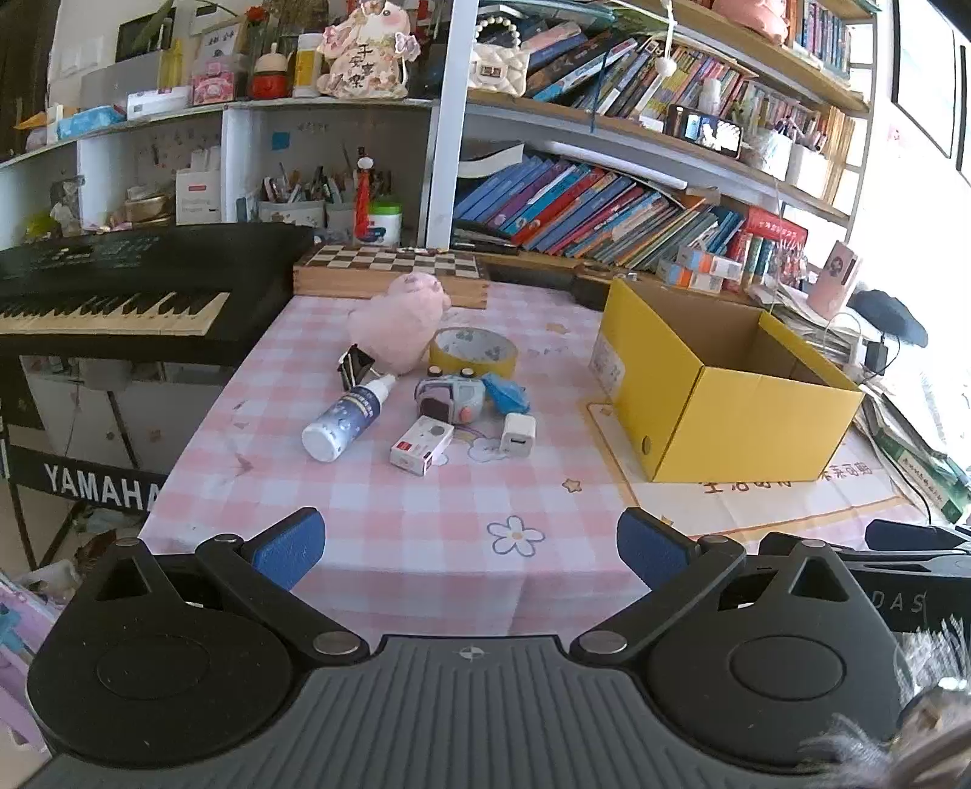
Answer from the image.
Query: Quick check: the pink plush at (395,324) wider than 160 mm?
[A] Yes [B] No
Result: [B]
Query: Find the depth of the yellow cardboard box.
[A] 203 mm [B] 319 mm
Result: [B]
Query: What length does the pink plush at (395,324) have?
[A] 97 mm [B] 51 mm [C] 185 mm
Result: [A]
